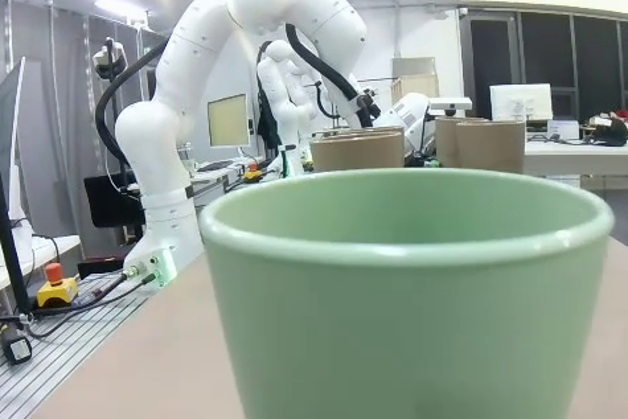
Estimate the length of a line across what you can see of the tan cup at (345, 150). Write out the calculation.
Actual size ≈ 8.2 cm
Edge pixels: (312, 153), (403, 147)
Size in the image = √((403 − 312)² + (153 − 147)²) = 91 px
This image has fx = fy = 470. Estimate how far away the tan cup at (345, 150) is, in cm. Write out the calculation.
Distance from the camera = focal length × actual size ÷ size in the image = 470 × 8.2 ÷ 91 = 42.4 cm
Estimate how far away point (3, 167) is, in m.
0.83
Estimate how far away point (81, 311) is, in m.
0.88
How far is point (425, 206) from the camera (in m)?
0.12
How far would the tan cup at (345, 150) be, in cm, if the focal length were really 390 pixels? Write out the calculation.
Distance from the camera = focal length × actual size ÷ size in the image = 390 × 8.2 ÷ 91 = 35.1 cm
